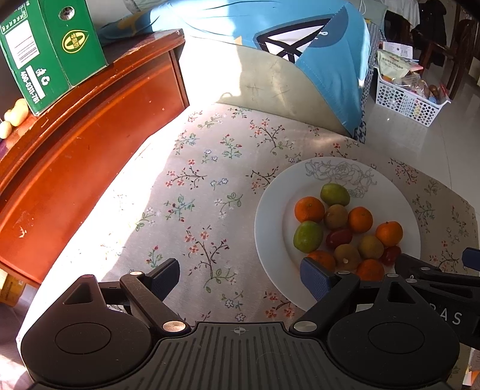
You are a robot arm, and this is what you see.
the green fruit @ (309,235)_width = 28 millimetres
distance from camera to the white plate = 252 millimetres
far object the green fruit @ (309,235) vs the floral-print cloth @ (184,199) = the floral-print cloth
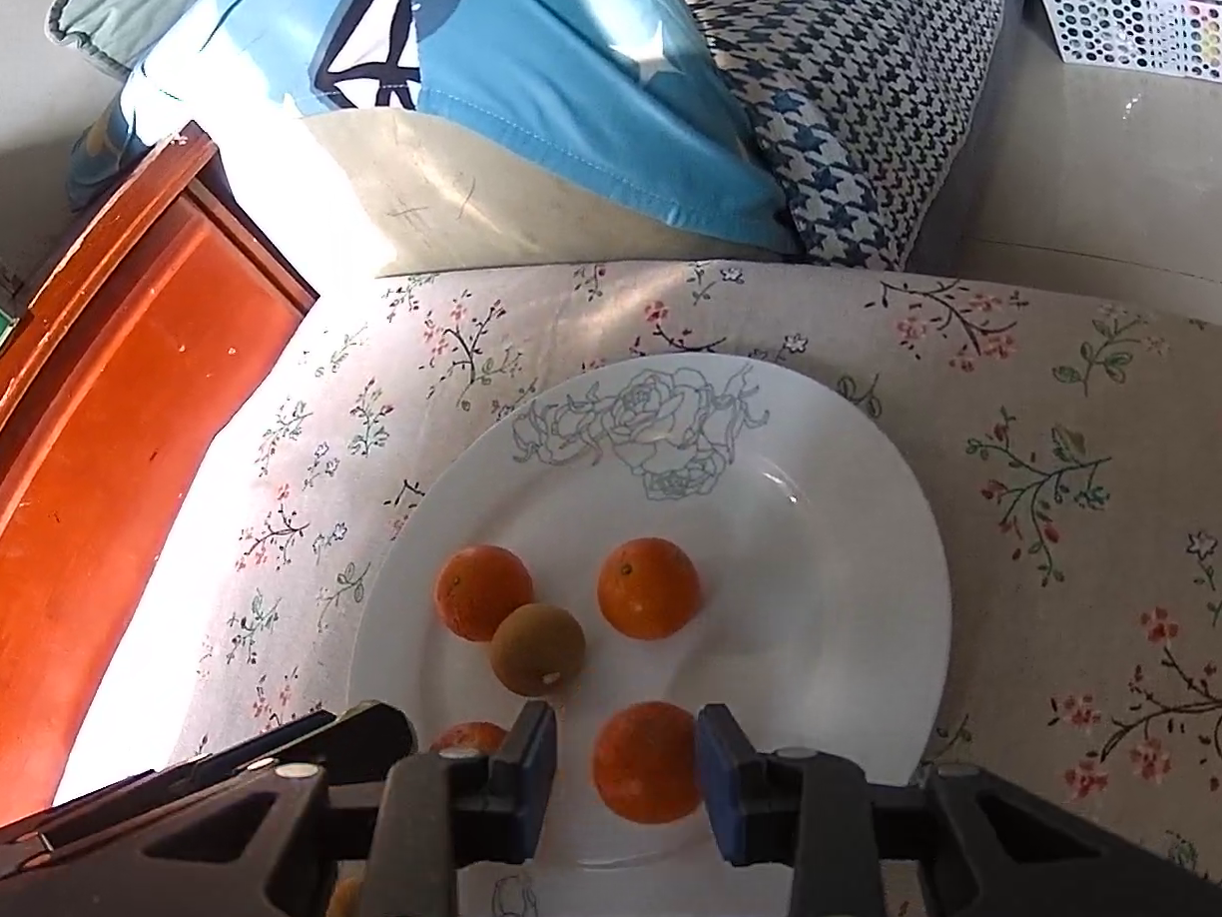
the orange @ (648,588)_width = 30 millimetres
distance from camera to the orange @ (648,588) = 206 millimetres
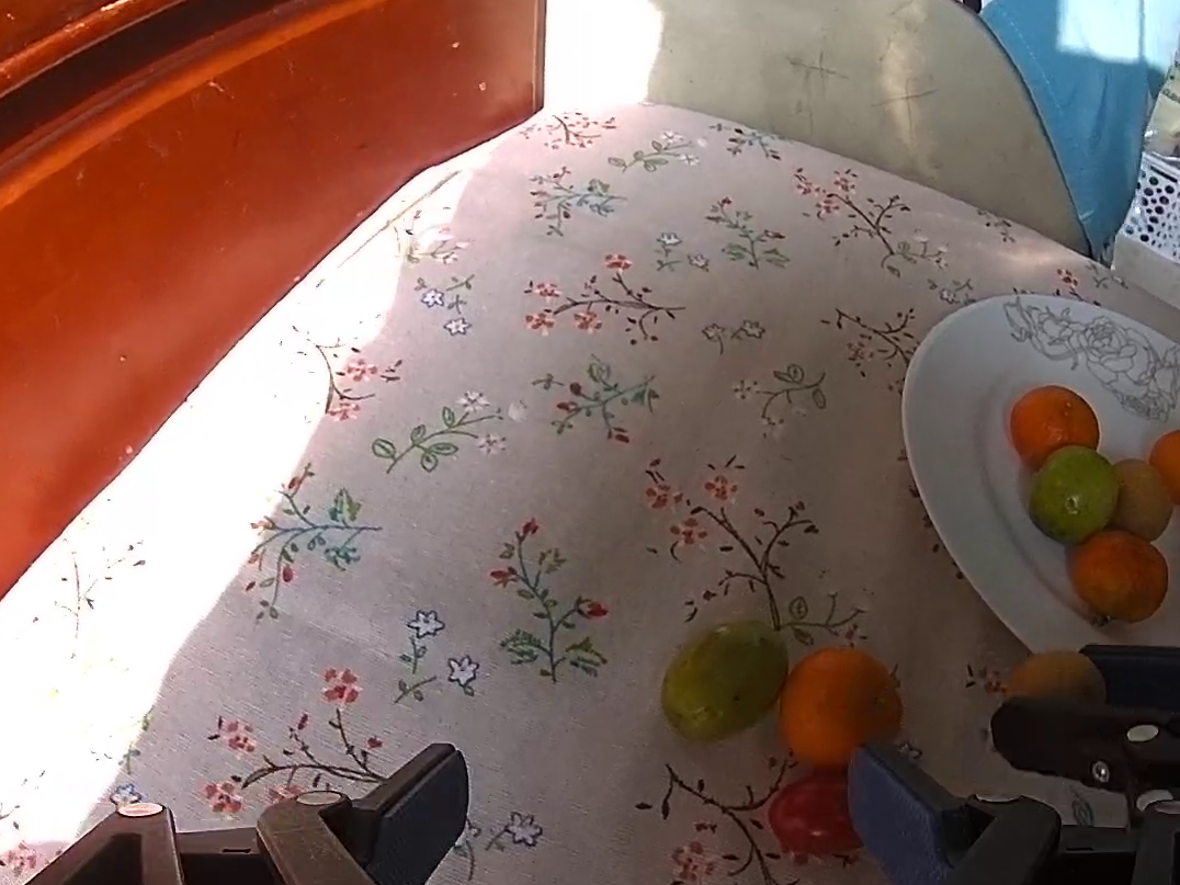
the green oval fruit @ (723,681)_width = 35 millimetres
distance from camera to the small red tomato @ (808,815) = 185 millimetres
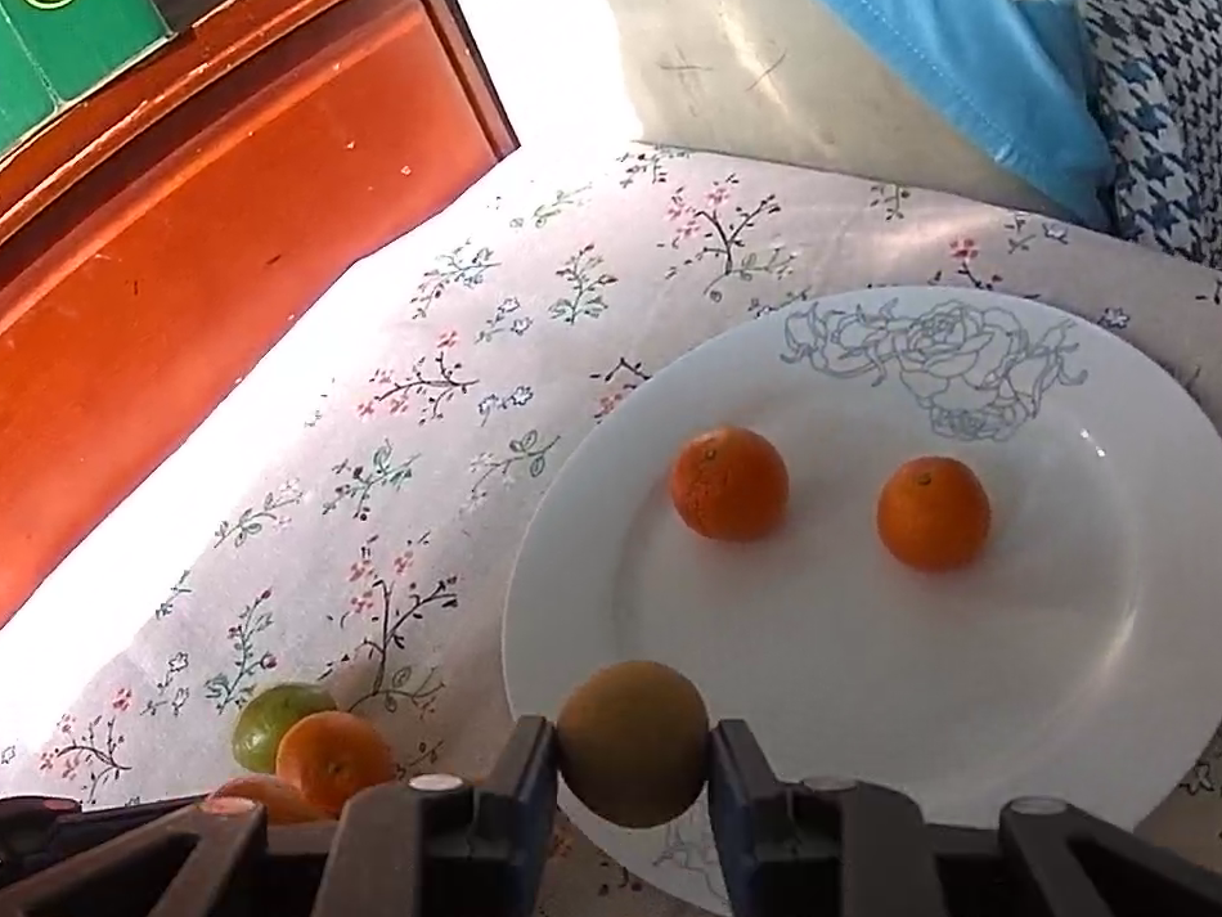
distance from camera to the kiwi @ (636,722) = 140 millimetres
